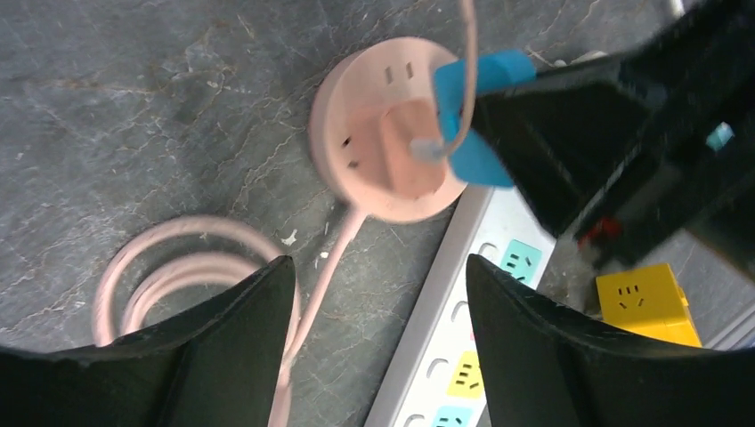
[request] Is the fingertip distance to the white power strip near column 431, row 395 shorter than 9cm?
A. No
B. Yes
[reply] A
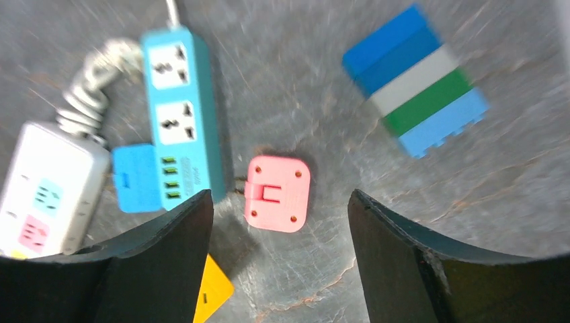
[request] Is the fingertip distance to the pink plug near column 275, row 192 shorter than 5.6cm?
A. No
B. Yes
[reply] A
